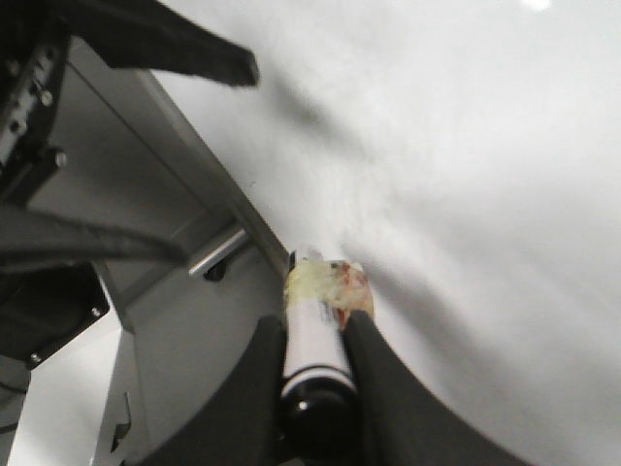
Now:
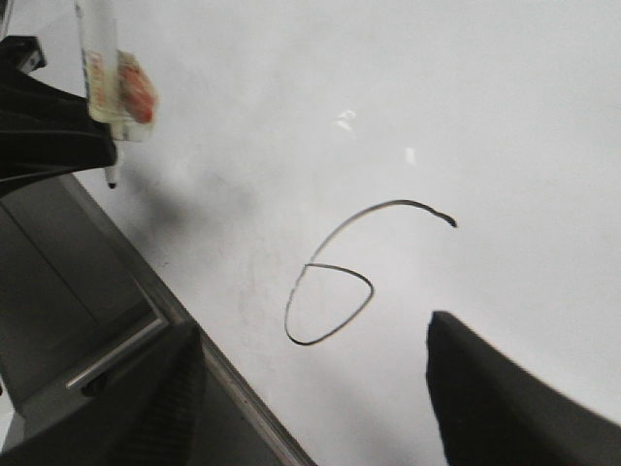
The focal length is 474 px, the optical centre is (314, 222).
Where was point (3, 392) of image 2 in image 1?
[109, 309]
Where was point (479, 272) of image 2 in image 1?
out of view
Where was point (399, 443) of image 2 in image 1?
out of view
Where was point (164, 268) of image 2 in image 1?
[252, 188]
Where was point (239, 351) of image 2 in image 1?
hidden
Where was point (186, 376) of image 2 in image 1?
on the gripper
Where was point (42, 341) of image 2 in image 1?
[164, 231]
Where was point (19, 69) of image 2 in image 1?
out of view
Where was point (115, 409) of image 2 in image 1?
on the gripper
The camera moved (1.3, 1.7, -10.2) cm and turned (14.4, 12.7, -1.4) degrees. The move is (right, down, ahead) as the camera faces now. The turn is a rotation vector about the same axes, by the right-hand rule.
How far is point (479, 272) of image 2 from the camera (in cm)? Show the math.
Same point in image 1: out of view, so can't triangulate
Depth ≈ 23.8 cm
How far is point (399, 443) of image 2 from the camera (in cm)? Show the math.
Same point in image 1: out of view, so can't triangulate
Depth ≈ 26.4 cm
